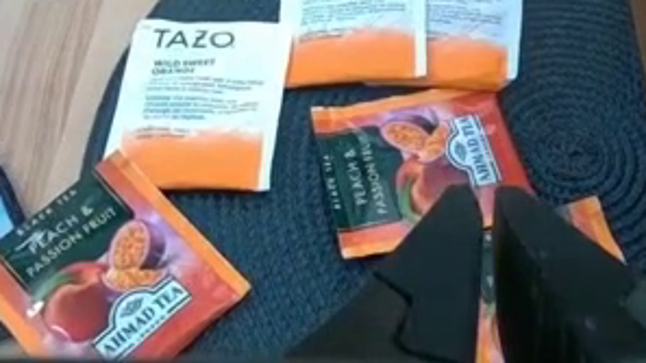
Please estimate how far the spot at <473, 222> lies from the dozen loose sachets at <377, 18>. A rough figure will do. -> 0.22m
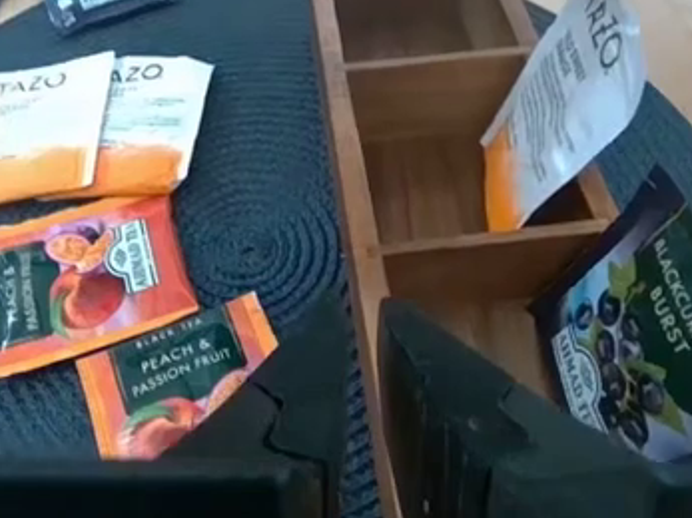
Please estimate how far the spot at <330, 415> lies from the dark blackcurrant sachet at <657, 341>. A rough figure will do. -> 0.12m
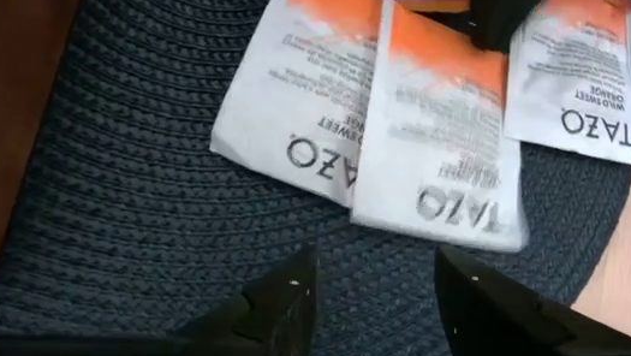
Please estimate how far the spot at <570, 327> lies from the dark blue-grey woven mat at <125, 193>. A rough figure will do. -> 0.12m
